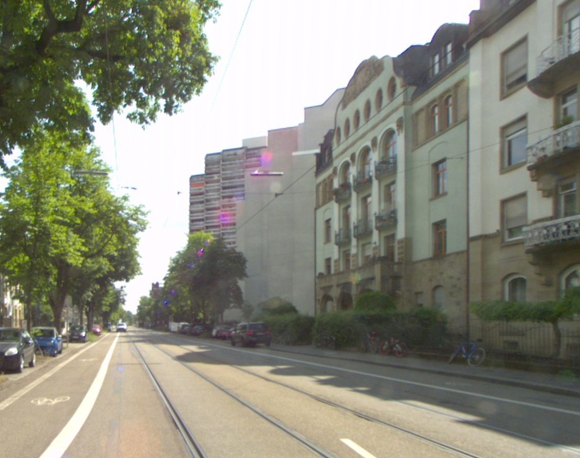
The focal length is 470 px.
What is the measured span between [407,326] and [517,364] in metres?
8.34

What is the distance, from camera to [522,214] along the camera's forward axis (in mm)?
26234

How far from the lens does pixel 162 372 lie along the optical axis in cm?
1460

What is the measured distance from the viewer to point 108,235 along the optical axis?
25.9 meters

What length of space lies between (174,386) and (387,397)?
499 centimetres

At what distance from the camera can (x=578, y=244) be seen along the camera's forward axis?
70.2 ft

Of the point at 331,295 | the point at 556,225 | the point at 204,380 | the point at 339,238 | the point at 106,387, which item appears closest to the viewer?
the point at 106,387

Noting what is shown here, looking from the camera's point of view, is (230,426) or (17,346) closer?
(230,426)

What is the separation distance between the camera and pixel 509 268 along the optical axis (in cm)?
2621

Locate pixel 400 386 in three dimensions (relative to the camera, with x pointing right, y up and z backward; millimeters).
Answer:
(2775, -4171, -13257)

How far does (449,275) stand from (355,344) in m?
7.16

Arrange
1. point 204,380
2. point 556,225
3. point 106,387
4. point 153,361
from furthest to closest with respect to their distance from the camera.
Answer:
1. point 556,225
2. point 153,361
3. point 204,380
4. point 106,387

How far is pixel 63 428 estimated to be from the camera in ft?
21.3

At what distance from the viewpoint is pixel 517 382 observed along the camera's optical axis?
14.6 metres

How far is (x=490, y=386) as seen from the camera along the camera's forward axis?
562 inches

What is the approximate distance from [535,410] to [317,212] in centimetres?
3792

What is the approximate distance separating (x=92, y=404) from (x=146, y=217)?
18.8 metres

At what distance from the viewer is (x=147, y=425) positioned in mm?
6890

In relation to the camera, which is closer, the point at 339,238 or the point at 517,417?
the point at 517,417

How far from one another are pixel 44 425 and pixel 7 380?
6.95 m

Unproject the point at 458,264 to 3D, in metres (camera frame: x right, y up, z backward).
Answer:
(8.44, -2.20, -29.28)

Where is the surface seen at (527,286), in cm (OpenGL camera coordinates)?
(1041, -298, -2608)

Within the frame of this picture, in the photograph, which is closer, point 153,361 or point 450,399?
point 450,399
